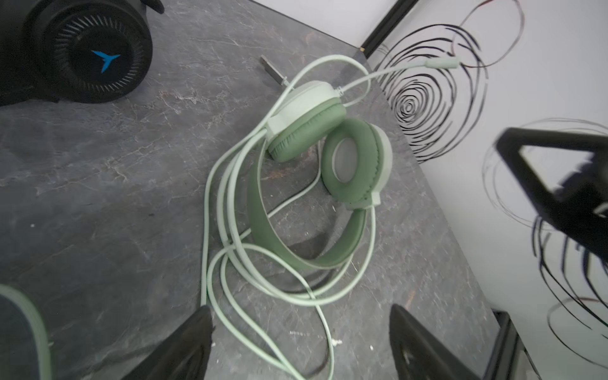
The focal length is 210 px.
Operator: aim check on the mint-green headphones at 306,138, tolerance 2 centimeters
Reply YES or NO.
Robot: NO
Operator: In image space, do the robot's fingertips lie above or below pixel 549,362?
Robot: In the picture, the robot's fingertips are above pixel 549,362.
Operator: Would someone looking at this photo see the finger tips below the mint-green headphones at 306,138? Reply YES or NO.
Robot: YES.
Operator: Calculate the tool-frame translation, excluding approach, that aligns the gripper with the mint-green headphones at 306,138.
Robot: Move 0.3 inches right and 1.5 inches up.
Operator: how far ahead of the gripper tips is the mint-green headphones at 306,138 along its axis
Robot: The mint-green headphones at 306,138 is 6.2 inches ahead.
